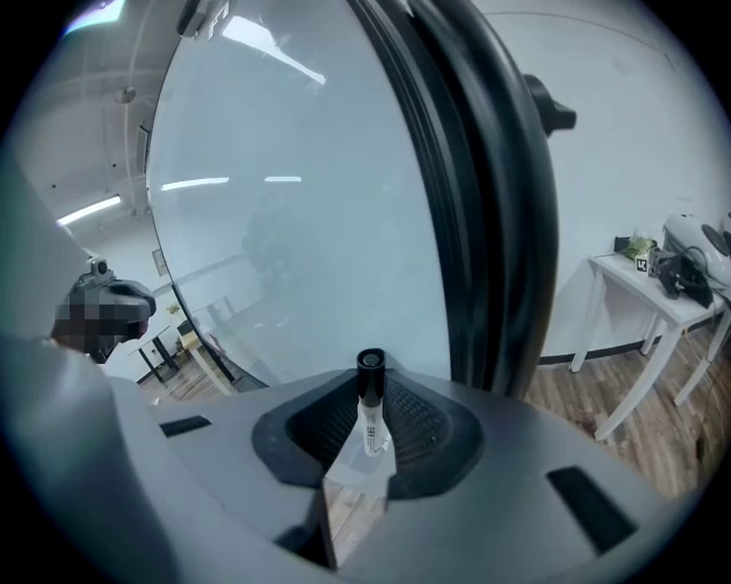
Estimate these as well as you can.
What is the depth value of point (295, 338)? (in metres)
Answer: Point (295, 338) has a depth from the camera of 0.144 m.
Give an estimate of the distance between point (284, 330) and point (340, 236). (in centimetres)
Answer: The actual distance between point (284, 330) and point (340, 236) is close to 11.2 cm.
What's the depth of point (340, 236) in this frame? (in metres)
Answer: The range from the camera to point (340, 236) is 0.081 m.
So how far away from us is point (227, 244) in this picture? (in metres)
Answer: The camera is separated from point (227, 244) by 0.138 m.
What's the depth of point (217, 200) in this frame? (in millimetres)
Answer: Point (217, 200) lies at roughly 119 mm from the camera.
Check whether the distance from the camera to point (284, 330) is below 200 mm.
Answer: yes
